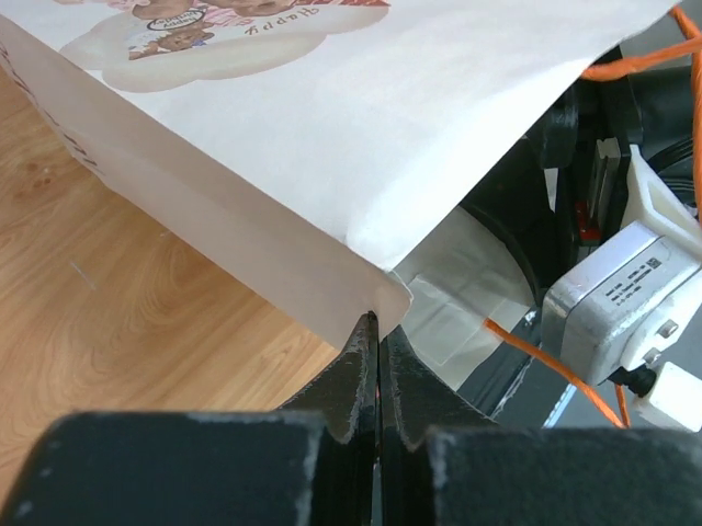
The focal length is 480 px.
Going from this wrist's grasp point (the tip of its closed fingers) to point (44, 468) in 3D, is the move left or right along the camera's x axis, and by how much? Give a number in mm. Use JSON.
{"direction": "left", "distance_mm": 30}

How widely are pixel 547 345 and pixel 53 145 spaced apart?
315mm

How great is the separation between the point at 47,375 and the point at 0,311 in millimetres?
46

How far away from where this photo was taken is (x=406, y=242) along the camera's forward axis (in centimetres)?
11.5

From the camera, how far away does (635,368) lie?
152 millimetres

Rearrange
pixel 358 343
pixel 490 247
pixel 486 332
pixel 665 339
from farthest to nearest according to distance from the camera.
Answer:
pixel 490 247 > pixel 486 332 > pixel 665 339 > pixel 358 343

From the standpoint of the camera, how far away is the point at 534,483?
0.100 ft

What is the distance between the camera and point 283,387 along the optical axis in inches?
13.85

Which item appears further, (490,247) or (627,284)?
(490,247)

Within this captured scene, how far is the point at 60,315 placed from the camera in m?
0.305

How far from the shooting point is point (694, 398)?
0.497 feet

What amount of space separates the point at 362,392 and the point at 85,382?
282 millimetres

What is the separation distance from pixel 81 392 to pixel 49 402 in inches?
0.68

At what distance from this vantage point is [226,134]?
0.134 metres

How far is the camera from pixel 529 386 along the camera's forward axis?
0.432m

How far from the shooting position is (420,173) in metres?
0.119

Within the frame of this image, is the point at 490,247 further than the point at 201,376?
No

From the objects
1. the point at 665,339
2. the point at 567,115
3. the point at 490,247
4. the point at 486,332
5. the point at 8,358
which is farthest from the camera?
the point at 8,358

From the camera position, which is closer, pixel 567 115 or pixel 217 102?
pixel 217 102

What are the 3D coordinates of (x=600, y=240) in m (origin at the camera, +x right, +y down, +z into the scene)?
(0.101, -0.009, 0.184)

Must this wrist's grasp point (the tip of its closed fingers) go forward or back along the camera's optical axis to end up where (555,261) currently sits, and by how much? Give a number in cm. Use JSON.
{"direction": "forward", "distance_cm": 7.5}

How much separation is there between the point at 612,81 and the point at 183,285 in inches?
11.00

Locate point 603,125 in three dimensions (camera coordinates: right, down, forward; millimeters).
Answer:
(94, -51, 170)

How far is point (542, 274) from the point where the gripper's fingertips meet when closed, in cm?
11.2

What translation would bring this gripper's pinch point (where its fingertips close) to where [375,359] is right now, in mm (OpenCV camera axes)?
(-3, 3, -44)

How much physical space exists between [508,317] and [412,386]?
0.160 meters

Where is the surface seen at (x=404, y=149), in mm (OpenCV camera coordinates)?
(14, -29, 122)
